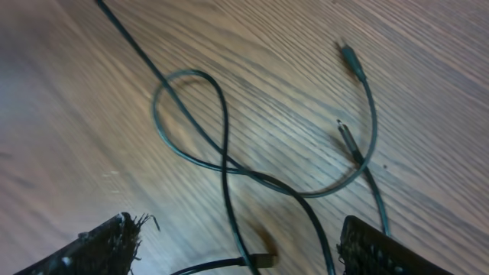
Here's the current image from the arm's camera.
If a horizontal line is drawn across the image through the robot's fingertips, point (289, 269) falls below it.
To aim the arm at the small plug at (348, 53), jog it 10.2 cm right and 4.5 cm up.
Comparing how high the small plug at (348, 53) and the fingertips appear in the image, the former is higher.
